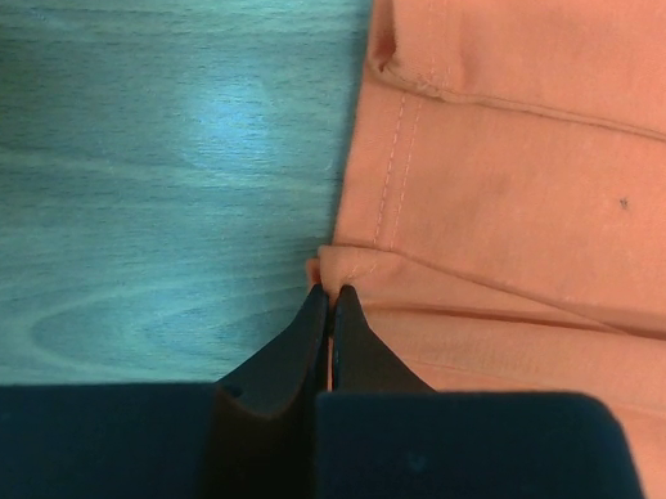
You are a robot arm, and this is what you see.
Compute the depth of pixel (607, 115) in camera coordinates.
14.5 cm
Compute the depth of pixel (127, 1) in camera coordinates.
13.4 cm
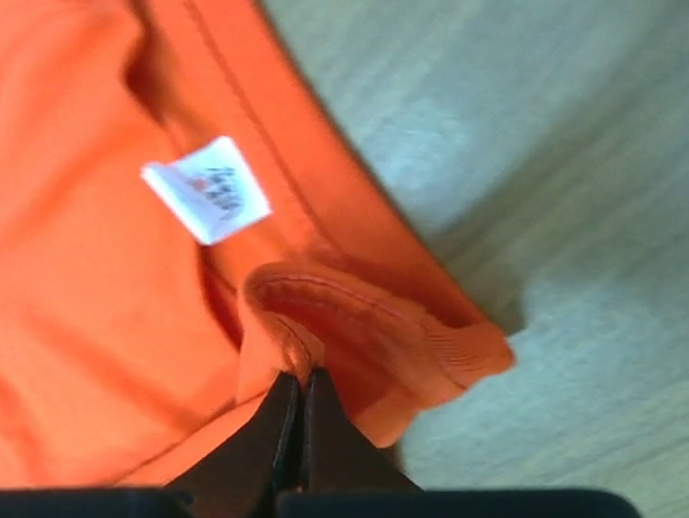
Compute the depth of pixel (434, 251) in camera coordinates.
16.4 cm
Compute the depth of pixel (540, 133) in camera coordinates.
14.2 cm
